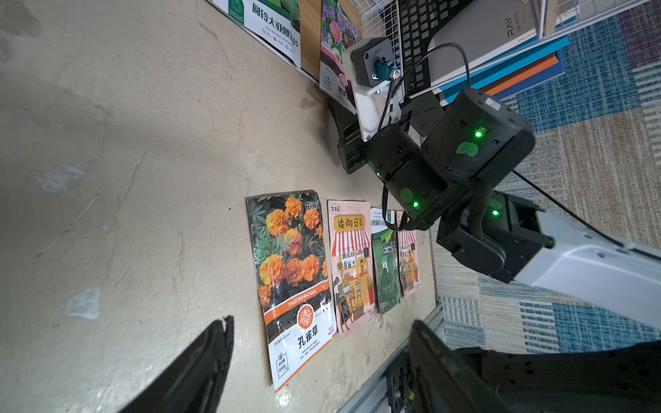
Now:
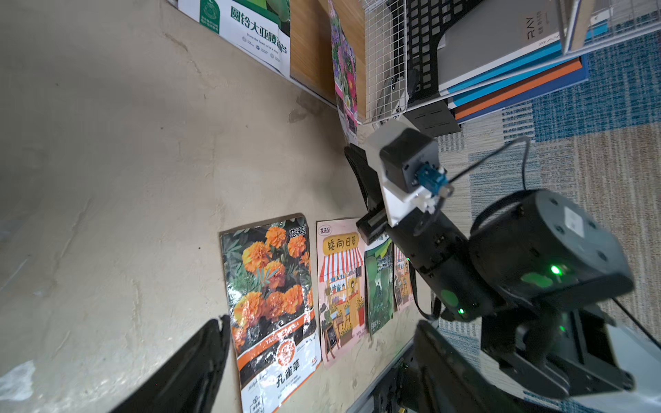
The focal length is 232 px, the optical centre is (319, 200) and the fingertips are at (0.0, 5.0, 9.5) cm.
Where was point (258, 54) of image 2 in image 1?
[275, 45]
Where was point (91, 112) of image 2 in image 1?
[144, 80]
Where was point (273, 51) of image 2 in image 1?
[287, 43]
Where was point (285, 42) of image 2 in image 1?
[296, 37]
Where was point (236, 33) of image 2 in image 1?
[257, 25]
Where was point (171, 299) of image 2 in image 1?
[208, 251]
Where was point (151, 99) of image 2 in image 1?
[189, 76]
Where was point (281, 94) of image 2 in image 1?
[293, 82]
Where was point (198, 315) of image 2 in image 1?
[230, 269]
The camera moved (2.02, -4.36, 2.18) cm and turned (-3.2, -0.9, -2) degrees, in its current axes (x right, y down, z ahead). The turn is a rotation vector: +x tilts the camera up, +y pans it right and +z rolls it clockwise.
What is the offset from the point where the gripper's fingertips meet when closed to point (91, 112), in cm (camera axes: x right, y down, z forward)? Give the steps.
In image 1: (144, 80)
Lens distortion: small
Corrected for the turn = (144, 80) rotated by (3.2, 0.9, 2) degrees = (149, 58)
Disparity in x = 149 - 91 = 58 px
Pixels from centre = 149 - 319 = -170 px
Depth = (focal length · move right - pixels from centre · move ahead) / disparity = (232 · 2.02 - (-170) · 2.18) / 58 = (468.64 - (-370.6)) / 58 = 839.24 / 58 = 14.5 cm
Right of the camera ≈ -14.4 cm
Down from the camera ≈ -5.2 cm
From the fingertips = (right, down, depth) - fingertips = (-14.4, -5.2, 14.5) - (0.0, 5.0, 9.5) = (-14.4, -10.2, 5.0) cm
Between the fingers? no
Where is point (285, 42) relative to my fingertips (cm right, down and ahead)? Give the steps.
In image 1: (296, 37)
Lens distortion: small, but non-square pixels can throw off triangulation
Depth ≈ 25.5 cm
Right of the camera ≈ -3.7 cm
Down from the camera ≈ -16.3 cm
From the fingertips = (right, down, depth) - fingertips = (-3.7, -16.3, 25.5) - (0.0, 5.0, 9.5) = (-3.7, -21.3, 16.0) cm
Between the fingers? no
